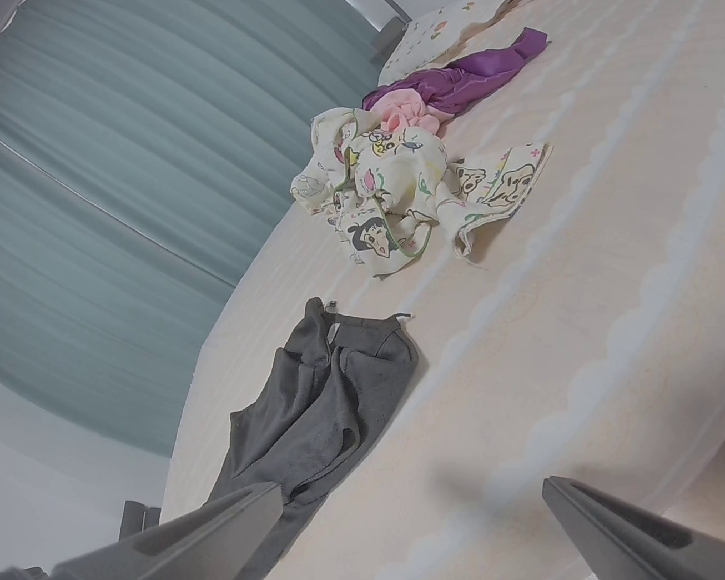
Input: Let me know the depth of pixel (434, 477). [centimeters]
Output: Roughly 12.4 cm.
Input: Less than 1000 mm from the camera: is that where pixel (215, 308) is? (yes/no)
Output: No.
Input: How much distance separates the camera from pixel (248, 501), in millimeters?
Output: Roughly 66 mm.
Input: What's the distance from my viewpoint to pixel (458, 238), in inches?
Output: Roughly 7.3 in.
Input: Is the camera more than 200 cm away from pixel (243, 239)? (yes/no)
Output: No.
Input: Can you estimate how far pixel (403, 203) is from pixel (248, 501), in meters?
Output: Roughly 0.255 m.
